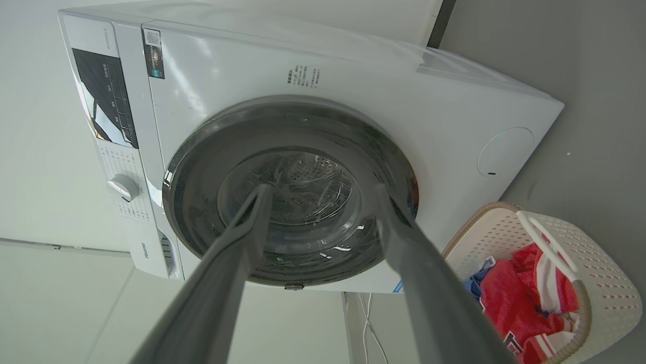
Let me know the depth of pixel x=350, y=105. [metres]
roughly 0.422 m

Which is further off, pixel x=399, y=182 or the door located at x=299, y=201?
the door located at x=299, y=201

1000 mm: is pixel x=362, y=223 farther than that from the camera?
no

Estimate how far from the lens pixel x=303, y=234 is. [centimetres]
roughly 65.7 cm

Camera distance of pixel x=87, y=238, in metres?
roughly 1.419 m

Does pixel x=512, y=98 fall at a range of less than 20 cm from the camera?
no

